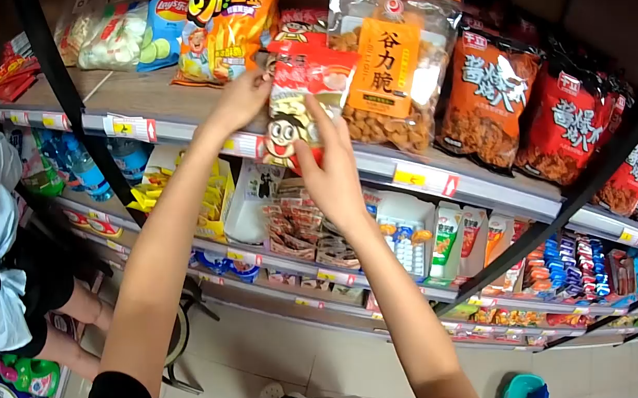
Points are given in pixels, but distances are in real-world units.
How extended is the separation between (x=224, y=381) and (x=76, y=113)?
48.18 inches

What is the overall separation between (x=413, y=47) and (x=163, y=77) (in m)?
0.446

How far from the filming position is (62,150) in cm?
70.8

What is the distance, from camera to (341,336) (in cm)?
137.2

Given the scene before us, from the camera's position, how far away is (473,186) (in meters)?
0.428

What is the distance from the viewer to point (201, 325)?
128.6 centimetres

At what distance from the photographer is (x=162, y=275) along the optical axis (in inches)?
10.30

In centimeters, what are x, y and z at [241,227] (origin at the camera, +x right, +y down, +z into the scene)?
(-20.6, 7.6, 83.1)

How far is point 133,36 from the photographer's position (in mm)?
489

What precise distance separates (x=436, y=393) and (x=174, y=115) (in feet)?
1.704

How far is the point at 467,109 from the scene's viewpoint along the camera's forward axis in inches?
15.10

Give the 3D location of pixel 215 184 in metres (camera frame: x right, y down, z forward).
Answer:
(-0.229, -0.033, 0.675)

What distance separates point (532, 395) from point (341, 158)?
5.790 feet

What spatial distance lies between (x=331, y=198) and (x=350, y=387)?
47.73 inches

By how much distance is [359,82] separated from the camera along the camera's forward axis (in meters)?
0.375

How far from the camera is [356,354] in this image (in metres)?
1.321

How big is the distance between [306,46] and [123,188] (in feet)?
1.822

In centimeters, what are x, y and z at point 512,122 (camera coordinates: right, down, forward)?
(26.9, -10.5, 37.0)
